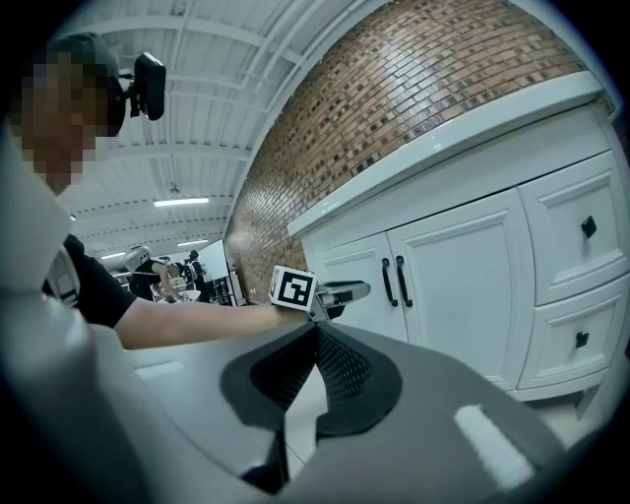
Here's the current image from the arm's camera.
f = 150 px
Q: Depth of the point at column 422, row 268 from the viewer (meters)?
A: Estimated at 0.276 meters.
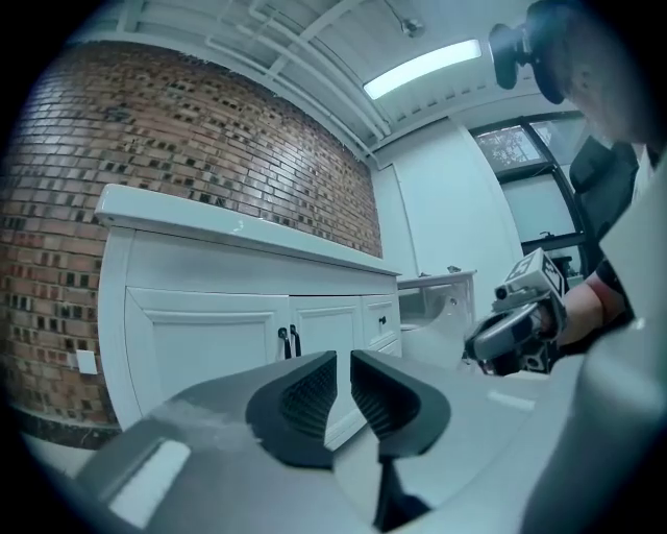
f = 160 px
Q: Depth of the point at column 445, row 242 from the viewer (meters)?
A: Estimated at 1.585 meters.
